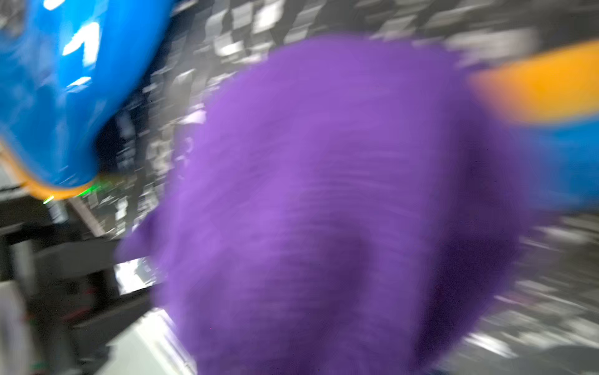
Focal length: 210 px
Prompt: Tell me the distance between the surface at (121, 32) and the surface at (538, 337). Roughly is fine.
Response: 32 cm.

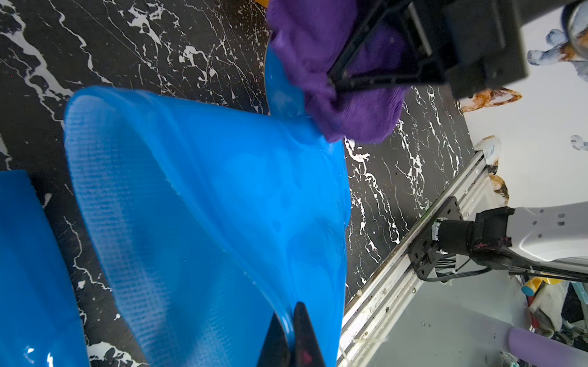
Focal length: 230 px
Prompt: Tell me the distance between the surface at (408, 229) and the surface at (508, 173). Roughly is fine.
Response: 40 cm.

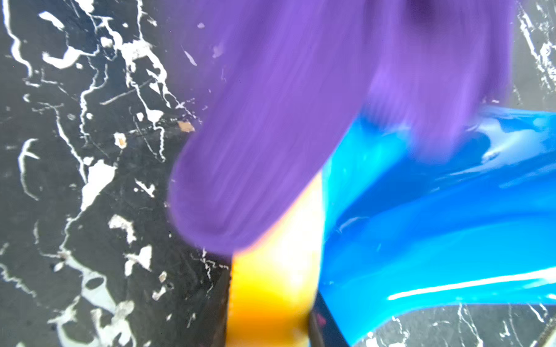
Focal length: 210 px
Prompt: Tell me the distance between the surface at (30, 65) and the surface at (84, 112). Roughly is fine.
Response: 3 cm.

